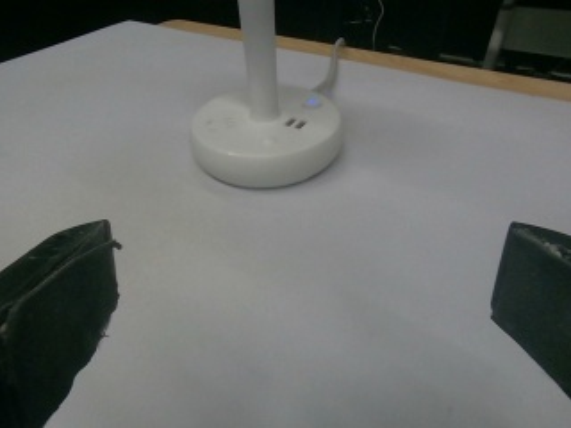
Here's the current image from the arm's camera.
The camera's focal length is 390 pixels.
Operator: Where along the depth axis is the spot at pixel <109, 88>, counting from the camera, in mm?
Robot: 420
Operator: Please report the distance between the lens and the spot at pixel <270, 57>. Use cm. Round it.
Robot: 26
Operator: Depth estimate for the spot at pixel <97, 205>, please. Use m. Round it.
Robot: 0.27
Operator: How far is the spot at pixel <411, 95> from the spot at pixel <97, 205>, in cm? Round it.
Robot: 30
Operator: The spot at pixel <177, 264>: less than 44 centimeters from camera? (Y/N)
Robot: Y
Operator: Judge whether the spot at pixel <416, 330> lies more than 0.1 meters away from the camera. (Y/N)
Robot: Y
